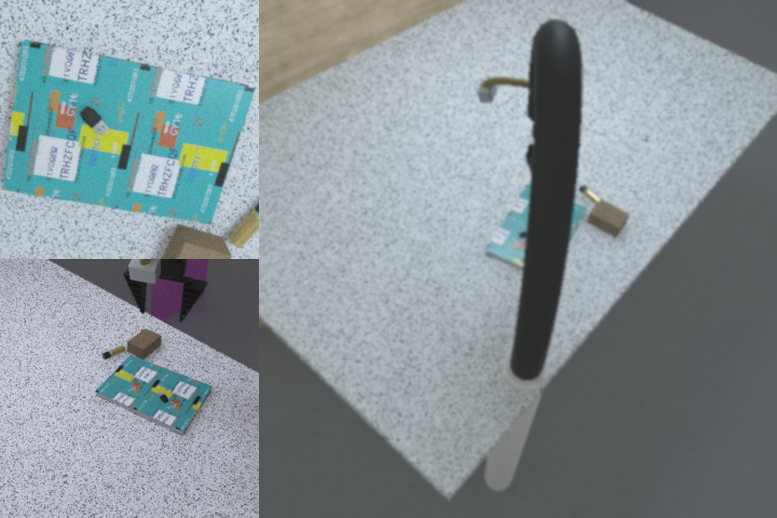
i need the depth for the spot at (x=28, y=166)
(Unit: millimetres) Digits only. 367
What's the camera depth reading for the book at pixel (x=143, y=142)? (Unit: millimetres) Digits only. 368
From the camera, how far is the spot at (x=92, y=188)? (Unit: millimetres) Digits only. 381
